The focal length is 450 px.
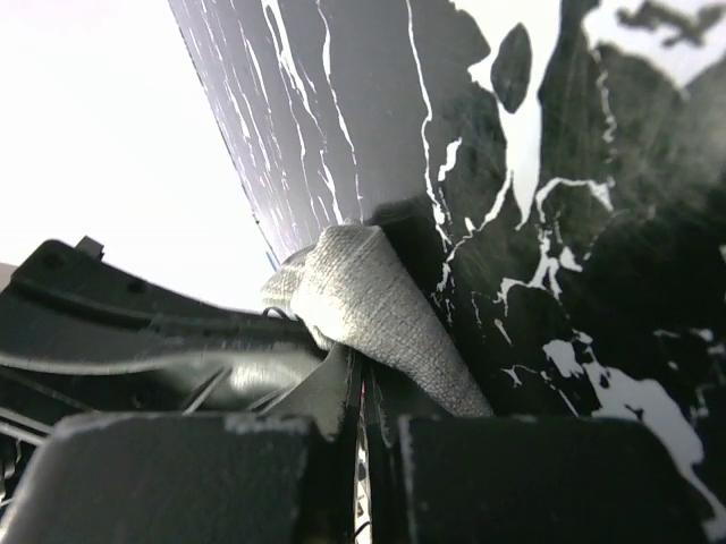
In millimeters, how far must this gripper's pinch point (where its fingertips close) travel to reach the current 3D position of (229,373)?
50

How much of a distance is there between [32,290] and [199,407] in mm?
73

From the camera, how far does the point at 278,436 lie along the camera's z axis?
0.109 ft

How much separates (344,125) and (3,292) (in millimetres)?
137

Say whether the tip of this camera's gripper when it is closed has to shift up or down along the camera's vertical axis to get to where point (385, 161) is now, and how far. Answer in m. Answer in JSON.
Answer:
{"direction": "up", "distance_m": 0.045}

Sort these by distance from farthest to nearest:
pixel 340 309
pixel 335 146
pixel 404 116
pixel 335 146 → pixel 340 309 → pixel 404 116

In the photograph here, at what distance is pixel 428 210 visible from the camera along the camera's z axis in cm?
8.9

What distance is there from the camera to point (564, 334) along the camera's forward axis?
0.064 metres

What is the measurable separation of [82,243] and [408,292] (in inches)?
6.38

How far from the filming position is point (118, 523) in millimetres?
29

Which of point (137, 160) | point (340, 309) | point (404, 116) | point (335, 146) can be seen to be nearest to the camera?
point (404, 116)

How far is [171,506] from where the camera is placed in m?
0.030

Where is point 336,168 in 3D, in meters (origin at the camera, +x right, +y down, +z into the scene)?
(-0.010, -0.034, 0.139)

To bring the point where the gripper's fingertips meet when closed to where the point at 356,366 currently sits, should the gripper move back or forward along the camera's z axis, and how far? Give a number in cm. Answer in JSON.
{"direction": "back", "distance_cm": 4.5}

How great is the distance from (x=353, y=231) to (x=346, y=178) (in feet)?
0.087

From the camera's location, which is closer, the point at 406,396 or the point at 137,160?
the point at 406,396

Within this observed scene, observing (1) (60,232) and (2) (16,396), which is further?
(1) (60,232)

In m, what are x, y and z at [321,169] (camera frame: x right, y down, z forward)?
(-0.016, -0.038, 0.156)

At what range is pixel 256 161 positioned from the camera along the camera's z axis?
12.97 inches

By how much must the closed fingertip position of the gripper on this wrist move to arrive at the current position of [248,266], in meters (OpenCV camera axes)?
(-0.219, -0.038, 0.678)

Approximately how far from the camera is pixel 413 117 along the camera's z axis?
0.256ft

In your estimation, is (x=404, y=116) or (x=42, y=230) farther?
(x=42, y=230)

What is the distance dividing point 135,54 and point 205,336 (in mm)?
492

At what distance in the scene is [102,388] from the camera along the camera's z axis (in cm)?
16.4

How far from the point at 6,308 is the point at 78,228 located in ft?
1.815

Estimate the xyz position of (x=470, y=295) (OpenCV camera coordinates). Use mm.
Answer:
(20, 4, 88)

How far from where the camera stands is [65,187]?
0.573 metres
